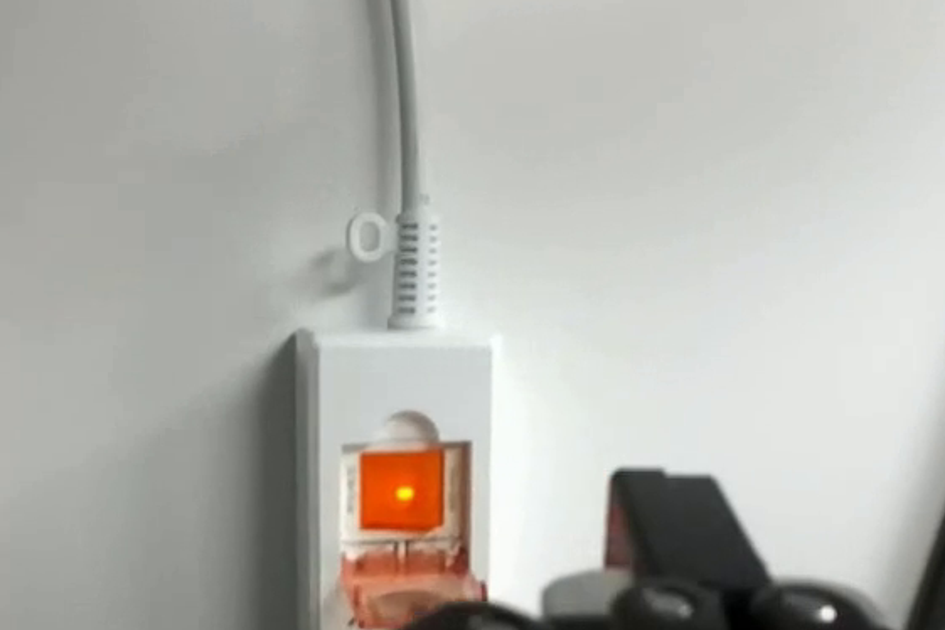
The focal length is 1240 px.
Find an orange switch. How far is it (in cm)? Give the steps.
Position in the image: (400, 474)
Opposite edges: (359, 491), (443, 491)
Size in pixels = 443 - 359 = 84 px
Physical size: about 2.2 cm
Depth = focal length * physical size / size in pixels = 1240 * 2.2 / 84 = 32.5 cm
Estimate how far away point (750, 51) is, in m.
0.347
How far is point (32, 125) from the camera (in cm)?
30.9
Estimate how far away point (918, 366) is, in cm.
37.5
